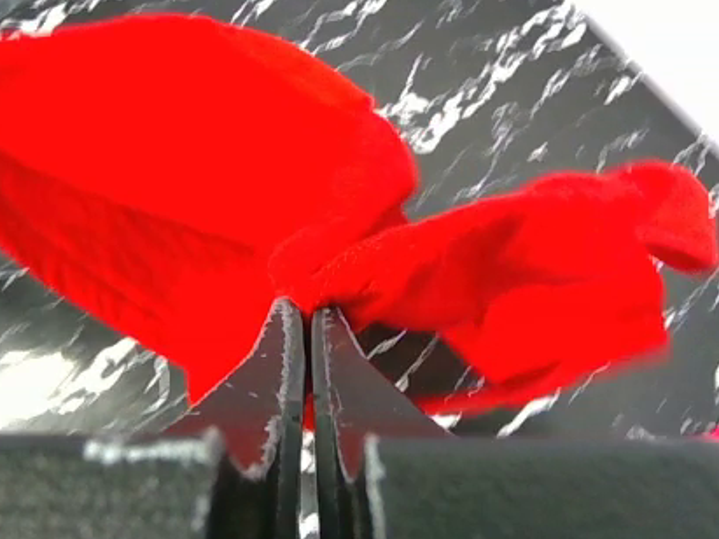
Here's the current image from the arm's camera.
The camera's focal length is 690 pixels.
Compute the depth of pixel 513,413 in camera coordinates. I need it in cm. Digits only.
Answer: 53.4
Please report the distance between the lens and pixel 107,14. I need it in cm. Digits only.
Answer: 59.6
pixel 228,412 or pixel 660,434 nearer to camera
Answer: pixel 228,412
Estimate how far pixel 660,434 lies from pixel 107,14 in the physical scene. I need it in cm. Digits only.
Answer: 58.2
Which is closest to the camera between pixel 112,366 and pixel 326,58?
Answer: pixel 112,366
